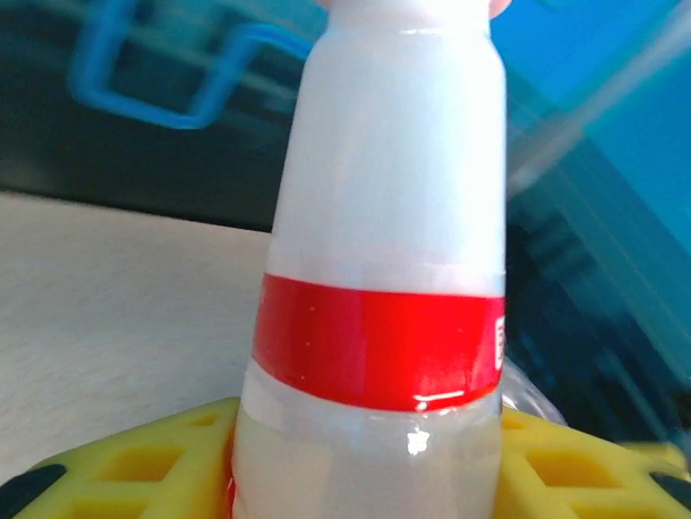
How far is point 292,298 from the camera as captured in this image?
2.57 inches

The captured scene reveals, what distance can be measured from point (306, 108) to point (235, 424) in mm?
55

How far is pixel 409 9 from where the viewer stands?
6.6cm

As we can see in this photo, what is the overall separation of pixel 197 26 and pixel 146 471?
44.2 centimetres

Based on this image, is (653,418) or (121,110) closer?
(121,110)

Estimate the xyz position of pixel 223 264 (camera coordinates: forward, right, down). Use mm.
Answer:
(616, -170, 7)

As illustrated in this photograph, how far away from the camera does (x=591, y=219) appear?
2.338ft

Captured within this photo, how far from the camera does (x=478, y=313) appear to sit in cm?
6.4

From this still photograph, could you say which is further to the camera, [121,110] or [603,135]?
[603,135]

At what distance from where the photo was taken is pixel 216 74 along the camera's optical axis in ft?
1.521

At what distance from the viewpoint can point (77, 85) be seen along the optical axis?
0.419 m

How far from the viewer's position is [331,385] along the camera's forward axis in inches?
2.37

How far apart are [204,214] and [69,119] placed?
0.720 ft

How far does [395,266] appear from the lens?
61 mm

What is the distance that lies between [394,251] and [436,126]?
0.064 feet

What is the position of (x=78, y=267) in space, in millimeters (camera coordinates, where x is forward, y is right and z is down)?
(480, -292, 9)

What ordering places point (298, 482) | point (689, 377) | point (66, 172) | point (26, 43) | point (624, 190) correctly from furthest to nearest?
point (624, 190) → point (689, 377) → point (66, 172) → point (26, 43) → point (298, 482)

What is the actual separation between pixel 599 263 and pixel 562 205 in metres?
0.115

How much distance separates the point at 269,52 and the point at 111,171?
23.0 centimetres

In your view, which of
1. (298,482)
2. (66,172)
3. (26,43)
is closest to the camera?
(298,482)

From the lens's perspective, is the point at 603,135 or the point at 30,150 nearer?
the point at 30,150

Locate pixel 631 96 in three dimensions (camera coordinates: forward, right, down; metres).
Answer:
(0.683, 0.449, -0.255)

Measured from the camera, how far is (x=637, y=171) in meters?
0.672
